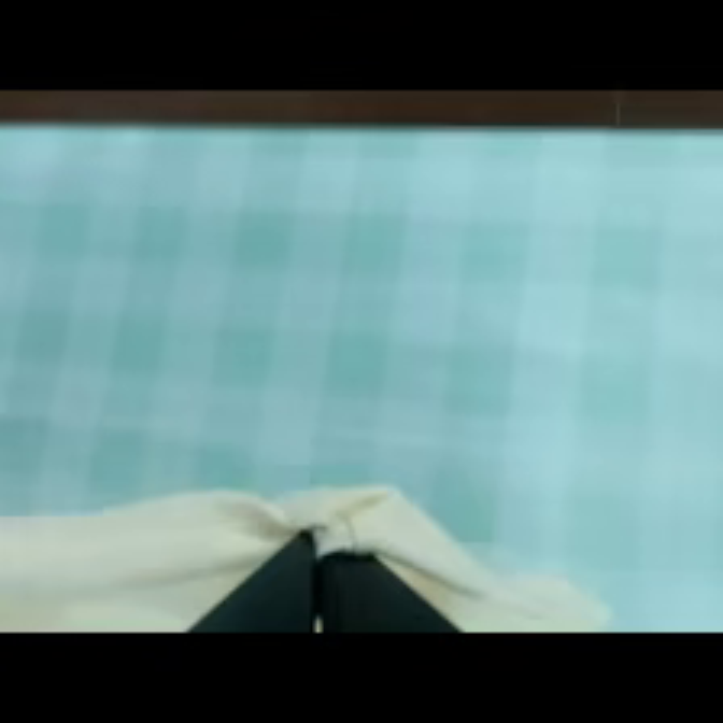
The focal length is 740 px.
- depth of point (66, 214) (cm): 56.5
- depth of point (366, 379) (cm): 48.3
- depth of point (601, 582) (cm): 42.8
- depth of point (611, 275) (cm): 45.8
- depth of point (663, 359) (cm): 44.0
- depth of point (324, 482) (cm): 47.9
